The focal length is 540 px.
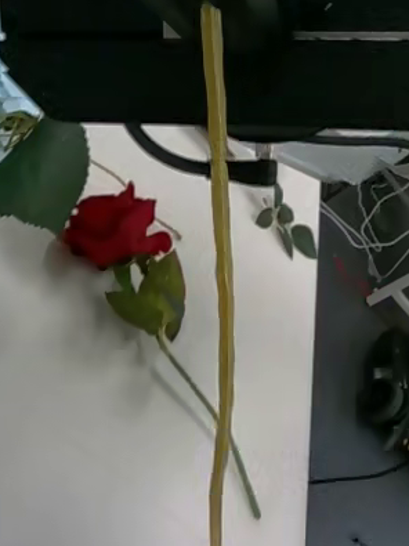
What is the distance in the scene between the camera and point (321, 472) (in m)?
1.913

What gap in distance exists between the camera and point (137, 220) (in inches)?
17.45

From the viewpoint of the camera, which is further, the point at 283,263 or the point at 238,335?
the point at 283,263

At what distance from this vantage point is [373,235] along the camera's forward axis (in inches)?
135.76

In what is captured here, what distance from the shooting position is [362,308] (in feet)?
9.318

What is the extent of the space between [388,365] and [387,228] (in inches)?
58.48

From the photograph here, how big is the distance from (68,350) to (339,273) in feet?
8.475

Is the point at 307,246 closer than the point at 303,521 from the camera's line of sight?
No

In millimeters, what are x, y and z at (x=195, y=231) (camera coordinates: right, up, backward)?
(-10, 48, -621)

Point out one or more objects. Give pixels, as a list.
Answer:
- hanging stem (225, 274)

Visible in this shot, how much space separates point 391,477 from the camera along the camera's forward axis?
2.214m

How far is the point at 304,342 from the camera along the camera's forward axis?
67.9cm

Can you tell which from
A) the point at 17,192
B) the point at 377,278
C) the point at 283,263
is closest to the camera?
the point at 17,192

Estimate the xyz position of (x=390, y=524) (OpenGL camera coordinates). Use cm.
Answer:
(68.5, -92.5, -204.9)

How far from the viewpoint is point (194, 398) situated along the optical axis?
1.598 feet

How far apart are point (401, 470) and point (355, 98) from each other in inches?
97.67

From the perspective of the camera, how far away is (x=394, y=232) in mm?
3650

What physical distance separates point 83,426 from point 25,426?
0.148 feet
